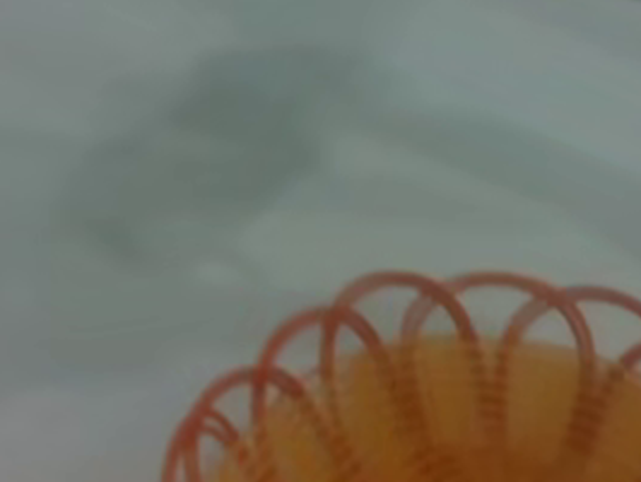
Query: If you measured from the camera, would the spot at pixel column 39, row 324 or the spot at pixel column 528, row 44 be closer? Answer in a sentence.
Result: The spot at pixel column 39, row 324 is nearer the lens.
Query: From this vantage point, how far off is the spot at pixel column 639, row 365? Tell me briefly.
Result: Somewhere near 37.0 cm.
Query: Find the depth of the spot at pixel column 430, row 46. Answer in a sentence.
Result: That's 68.0 cm.
Query: What's the camera depth reading for the spot at pixel column 15, row 345? Tell me briefly.
Result: 39.6 cm, roughly.
Query: Give me the depth of the spot at pixel column 451, row 102. Tell me briefly.
Result: Around 61.8 cm.
